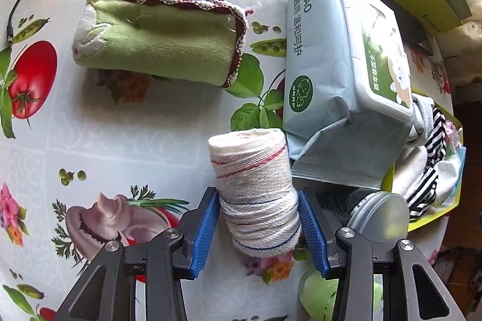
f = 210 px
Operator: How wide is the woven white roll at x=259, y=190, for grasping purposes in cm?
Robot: 4.1
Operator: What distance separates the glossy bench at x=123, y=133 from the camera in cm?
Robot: 11.7
